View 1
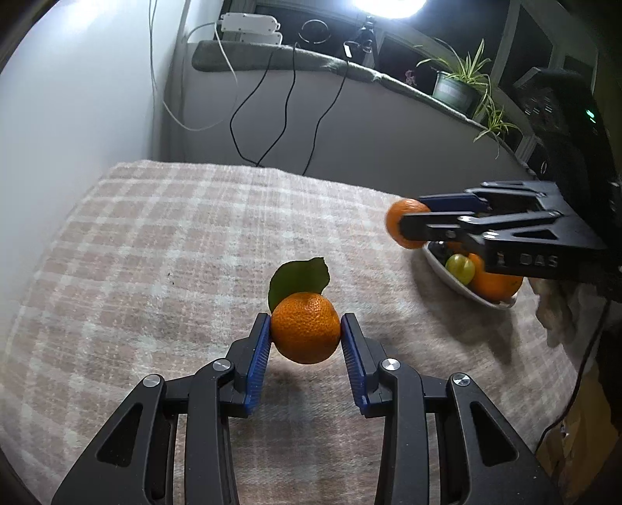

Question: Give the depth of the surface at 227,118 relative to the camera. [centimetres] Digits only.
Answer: 45.9

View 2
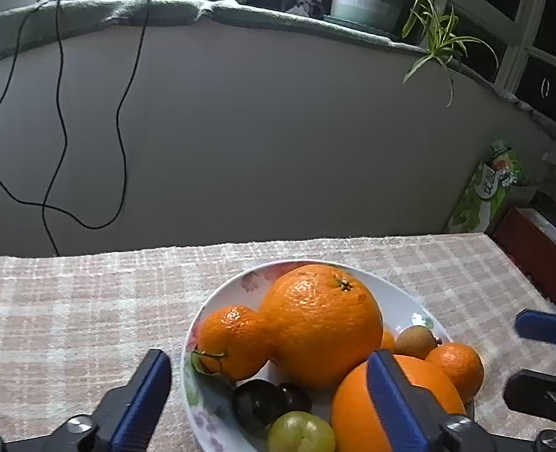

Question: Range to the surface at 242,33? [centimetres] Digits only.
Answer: 44.2

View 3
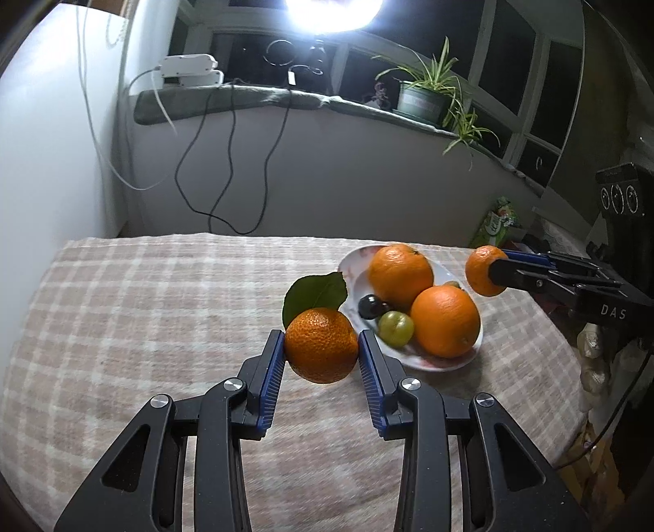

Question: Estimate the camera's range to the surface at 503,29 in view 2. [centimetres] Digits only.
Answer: 138.3

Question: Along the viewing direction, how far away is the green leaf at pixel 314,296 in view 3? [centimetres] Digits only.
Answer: 11.9

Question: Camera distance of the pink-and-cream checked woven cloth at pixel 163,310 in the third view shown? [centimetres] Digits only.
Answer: 20.8

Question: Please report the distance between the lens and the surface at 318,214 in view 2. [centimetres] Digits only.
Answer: 70.6

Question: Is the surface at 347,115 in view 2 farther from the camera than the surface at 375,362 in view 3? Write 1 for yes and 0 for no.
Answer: 1

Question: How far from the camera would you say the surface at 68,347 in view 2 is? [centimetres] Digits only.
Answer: 18.1

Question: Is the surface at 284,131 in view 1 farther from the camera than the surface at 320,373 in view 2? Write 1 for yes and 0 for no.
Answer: 1

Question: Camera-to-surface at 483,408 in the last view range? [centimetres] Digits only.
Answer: 5.9

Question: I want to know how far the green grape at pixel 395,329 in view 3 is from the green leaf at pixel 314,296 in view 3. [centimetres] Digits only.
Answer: 11.9

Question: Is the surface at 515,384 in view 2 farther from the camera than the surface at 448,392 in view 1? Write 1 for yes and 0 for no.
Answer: 1

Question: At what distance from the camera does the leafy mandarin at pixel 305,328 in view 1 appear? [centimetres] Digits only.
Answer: 10.3

